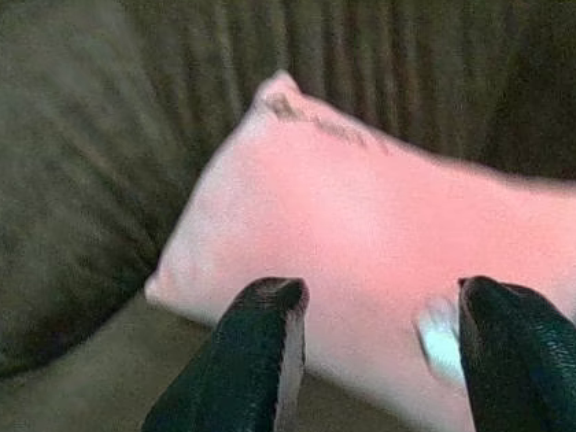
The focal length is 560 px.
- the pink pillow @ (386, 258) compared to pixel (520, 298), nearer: pixel (520, 298)
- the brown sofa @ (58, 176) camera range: 22.9 inches
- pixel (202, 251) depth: 21.7 inches
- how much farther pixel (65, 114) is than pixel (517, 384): 20.2 inches
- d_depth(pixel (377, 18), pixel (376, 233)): 4.2 inches
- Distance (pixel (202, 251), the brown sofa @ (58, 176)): 6.5 inches
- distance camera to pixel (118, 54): 23.8 inches
